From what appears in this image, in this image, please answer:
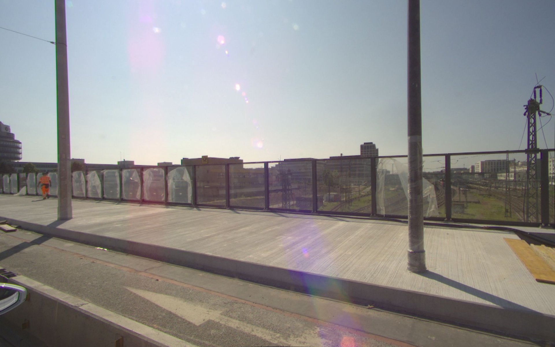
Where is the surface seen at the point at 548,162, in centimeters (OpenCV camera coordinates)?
(639, -36, 669)

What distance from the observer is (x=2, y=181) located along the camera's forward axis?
2826cm

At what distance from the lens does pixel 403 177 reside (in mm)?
8414

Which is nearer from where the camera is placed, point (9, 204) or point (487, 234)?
point (487, 234)

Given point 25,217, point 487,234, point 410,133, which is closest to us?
point 410,133

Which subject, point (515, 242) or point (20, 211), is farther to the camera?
point (20, 211)

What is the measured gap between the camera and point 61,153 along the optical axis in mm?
9816

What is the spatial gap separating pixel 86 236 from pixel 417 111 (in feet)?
27.0

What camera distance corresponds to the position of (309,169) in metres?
10.1

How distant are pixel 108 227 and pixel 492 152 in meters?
10.6

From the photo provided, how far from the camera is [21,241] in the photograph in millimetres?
7254

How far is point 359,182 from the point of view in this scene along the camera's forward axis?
9.01 m

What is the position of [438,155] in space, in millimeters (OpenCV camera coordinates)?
(4505, -640, 7943)

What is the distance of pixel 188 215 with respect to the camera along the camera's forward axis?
1000 cm

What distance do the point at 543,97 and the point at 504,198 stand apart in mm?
12213

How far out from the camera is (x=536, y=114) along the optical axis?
15.2 meters

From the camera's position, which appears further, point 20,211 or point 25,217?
point 20,211

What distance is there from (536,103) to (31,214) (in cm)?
2413

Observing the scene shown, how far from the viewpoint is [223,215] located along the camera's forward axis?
32.4 ft

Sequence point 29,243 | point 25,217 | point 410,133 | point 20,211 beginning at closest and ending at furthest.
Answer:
point 410,133 → point 29,243 → point 25,217 → point 20,211

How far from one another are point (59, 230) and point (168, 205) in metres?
5.21

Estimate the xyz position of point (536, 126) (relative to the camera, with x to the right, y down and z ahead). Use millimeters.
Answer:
(13911, -2711, 15234)

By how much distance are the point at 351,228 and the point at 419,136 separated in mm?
3689
